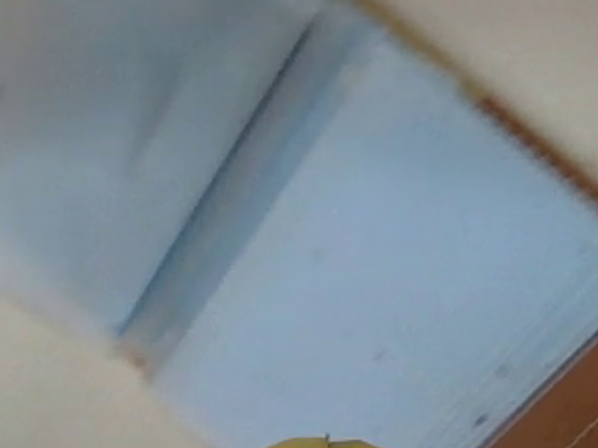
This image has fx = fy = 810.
Along the viewing direction, how far away is the point at column 291, row 71?
The distance between the lens and the point at column 291, row 71 is 16.0 cm.
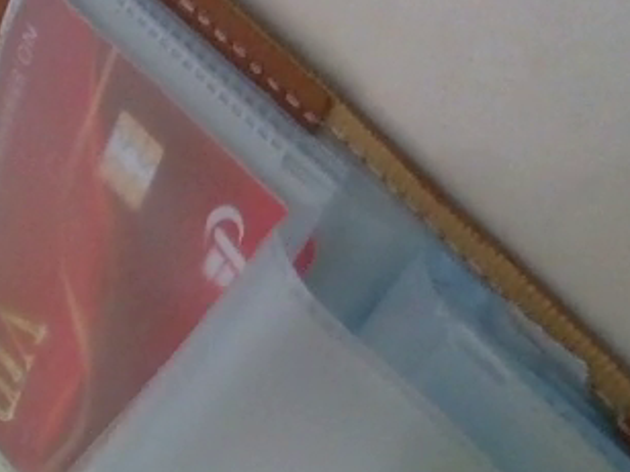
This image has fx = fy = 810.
Along the viewing direction, how far away is the point at column 530, row 448?
The distance between the lens and the point at column 530, row 448 is 8.1 cm.
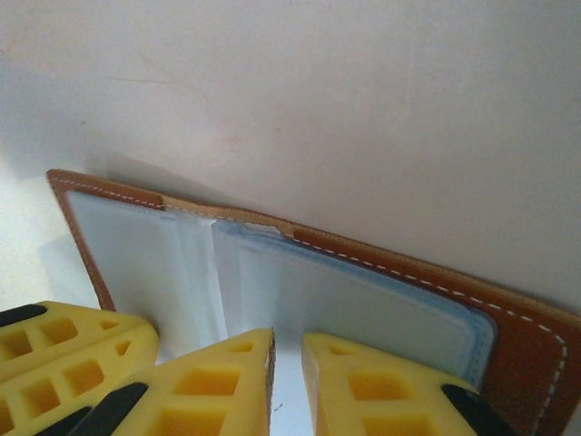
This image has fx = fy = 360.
Along the viewing direction, how far away is the point at column 407, row 59?
The distance between the lens and the point at column 407, row 59 is 5.8 cm.
